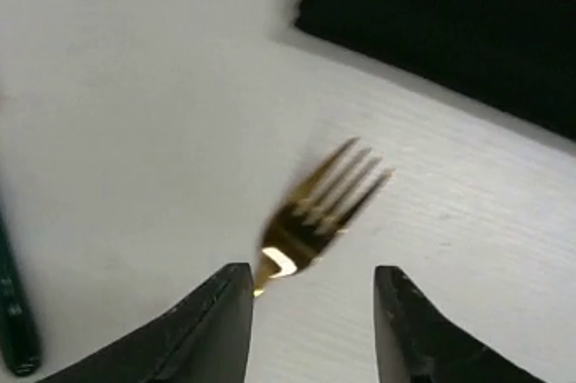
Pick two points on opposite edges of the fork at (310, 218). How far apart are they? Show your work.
Physical size: about 2.4 cm
Edge pixels: (286, 196), (332, 239)
Size in the image = sqrt((332 - 286)^2 + (239 - 196)^2) = 63 px
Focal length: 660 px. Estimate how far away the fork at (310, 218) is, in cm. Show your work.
Distance = focal length * physical size / size in the image = 660 * 2.4 / 63 = 25.1 cm
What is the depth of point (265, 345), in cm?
24.4
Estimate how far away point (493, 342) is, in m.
0.26
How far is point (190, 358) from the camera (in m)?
0.09
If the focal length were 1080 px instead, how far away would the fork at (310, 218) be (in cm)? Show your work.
Distance = focal length * physical size / size in the image = 1080 * 2.4 / 63 = 41.1 cm
